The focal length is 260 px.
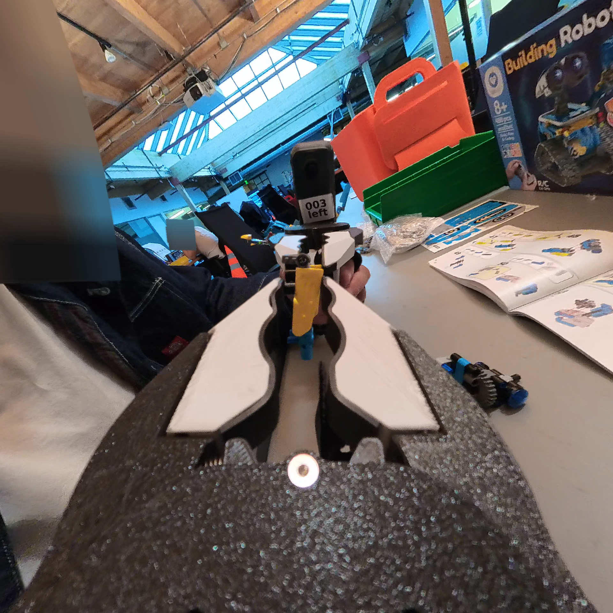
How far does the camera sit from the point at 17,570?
20.1 centimetres

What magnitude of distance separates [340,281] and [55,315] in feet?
1.04

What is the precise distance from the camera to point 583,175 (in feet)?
1.20

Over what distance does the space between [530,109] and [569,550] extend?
0.53 m

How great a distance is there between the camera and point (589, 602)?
0.11 metres

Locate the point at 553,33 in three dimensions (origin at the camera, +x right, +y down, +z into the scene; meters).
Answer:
(0.294, -0.325, 0.306)

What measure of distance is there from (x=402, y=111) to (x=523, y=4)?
31.83 inches

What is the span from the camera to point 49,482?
23.4cm

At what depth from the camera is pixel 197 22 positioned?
3638 mm

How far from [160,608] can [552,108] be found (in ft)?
1.88

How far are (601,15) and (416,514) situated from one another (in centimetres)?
48.2

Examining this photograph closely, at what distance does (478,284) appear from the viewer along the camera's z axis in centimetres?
29.7

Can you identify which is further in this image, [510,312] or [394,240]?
[394,240]

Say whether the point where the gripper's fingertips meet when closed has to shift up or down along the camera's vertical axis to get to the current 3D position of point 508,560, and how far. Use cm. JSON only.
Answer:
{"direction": "down", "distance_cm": 5.5}

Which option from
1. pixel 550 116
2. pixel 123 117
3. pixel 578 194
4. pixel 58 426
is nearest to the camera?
pixel 58 426

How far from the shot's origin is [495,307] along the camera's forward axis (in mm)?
281

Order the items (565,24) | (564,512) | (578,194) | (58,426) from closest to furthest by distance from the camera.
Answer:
1. (564,512)
2. (58,426)
3. (565,24)
4. (578,194)

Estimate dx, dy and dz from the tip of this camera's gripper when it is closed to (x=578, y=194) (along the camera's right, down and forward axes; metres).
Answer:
(0.410, -0.154, 0.235)

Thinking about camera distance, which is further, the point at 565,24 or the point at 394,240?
the point at 394,240

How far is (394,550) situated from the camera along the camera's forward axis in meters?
0.04

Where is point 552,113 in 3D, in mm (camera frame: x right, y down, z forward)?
(341, -267, 356)

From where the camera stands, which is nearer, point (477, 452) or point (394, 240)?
point (477, 452)

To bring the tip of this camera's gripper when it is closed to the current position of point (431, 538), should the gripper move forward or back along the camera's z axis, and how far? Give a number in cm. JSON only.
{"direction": "back", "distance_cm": 10.9}

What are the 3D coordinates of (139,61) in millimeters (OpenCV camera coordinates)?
(-2425, -3562, 3739)

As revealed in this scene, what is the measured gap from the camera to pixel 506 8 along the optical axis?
1.00m

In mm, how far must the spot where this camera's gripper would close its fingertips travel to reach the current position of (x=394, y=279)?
325
